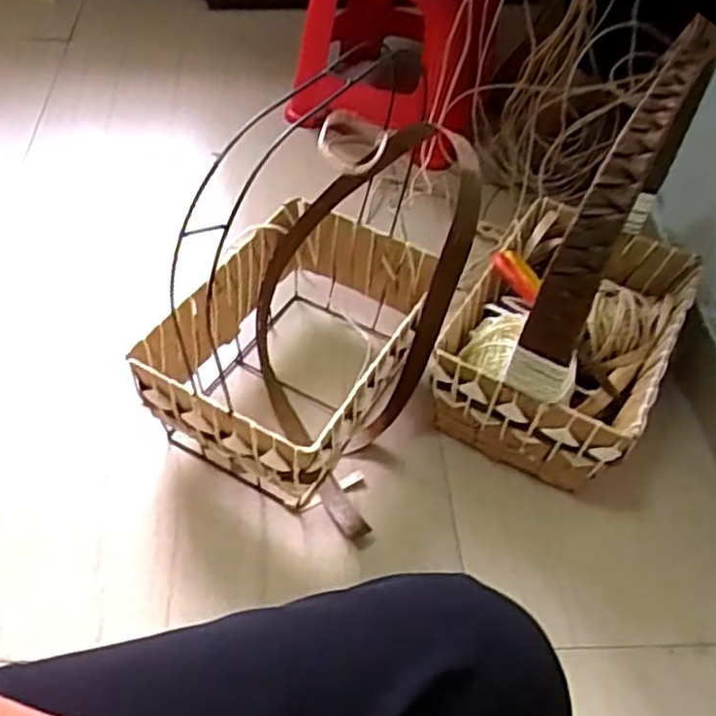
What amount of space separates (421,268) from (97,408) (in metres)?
1.373

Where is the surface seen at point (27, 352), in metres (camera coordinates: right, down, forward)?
(-0.878, -0.014, 1.973)

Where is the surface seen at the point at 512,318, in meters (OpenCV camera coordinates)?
(0.176, -0.045, 0.858)

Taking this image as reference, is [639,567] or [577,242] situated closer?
[577,242]

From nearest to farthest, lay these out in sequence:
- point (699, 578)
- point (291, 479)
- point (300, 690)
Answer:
point (300, 690) → point (291, 479) → point (699, 578)

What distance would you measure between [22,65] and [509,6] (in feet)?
3.310

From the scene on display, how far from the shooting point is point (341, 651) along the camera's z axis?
316 mm

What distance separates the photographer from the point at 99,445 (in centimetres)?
200.7

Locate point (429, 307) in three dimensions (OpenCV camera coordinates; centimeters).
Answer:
(7.9, -5.6, 83.0)

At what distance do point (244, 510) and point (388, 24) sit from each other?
1170mm

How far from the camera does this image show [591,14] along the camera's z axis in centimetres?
109.6

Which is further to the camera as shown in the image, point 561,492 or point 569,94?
point 569,94

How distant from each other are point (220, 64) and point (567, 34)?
817mm

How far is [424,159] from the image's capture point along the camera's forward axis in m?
1.182

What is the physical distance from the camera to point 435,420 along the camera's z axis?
3.039 feet

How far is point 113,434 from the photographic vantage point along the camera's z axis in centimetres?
202.1

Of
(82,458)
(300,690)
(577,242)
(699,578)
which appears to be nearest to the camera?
(300,690)

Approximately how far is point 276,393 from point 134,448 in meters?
1.168

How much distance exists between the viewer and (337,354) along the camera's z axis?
1.009 meters

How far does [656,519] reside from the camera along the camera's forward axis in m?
0.889

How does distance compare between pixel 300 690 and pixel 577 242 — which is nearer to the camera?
pixel 300 690

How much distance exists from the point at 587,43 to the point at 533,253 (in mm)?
359

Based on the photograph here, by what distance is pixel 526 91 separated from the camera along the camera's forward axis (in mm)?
1209
